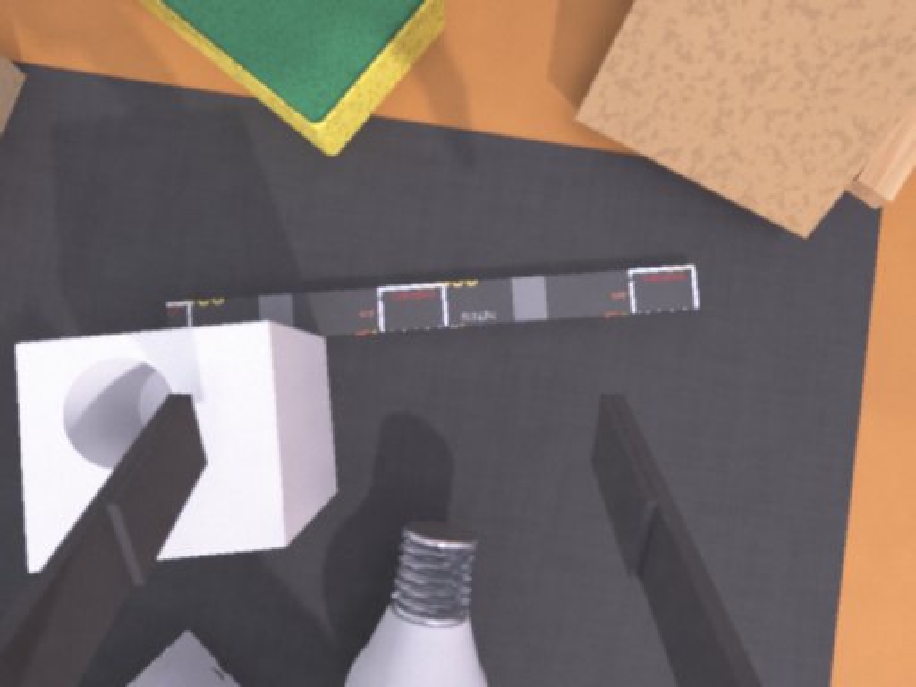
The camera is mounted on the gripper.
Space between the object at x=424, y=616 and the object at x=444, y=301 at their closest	6.8 centimeters
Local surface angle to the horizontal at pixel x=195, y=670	90°
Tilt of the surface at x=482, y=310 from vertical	90°
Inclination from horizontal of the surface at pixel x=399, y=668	31°
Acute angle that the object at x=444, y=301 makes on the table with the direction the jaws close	4°
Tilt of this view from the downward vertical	3°
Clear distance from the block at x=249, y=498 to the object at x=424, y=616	2.7 centimeters
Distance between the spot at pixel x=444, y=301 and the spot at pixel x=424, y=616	10.6 centimeters
